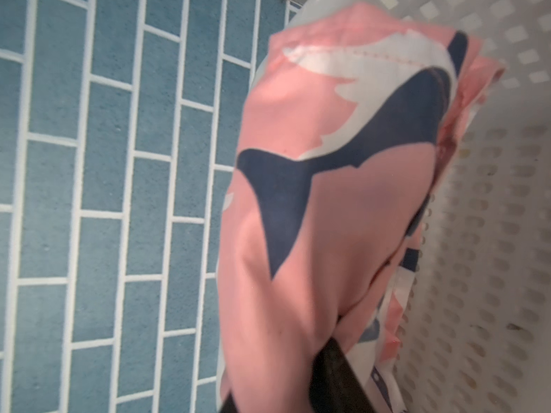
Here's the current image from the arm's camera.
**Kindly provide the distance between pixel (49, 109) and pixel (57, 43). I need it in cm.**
5.5 cm

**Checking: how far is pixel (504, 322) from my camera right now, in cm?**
12.3 cm

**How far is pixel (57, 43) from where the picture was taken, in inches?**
8.7 in

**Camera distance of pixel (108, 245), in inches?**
9.9 in

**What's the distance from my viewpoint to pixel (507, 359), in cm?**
12.0 cm

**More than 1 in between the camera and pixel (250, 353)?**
yes

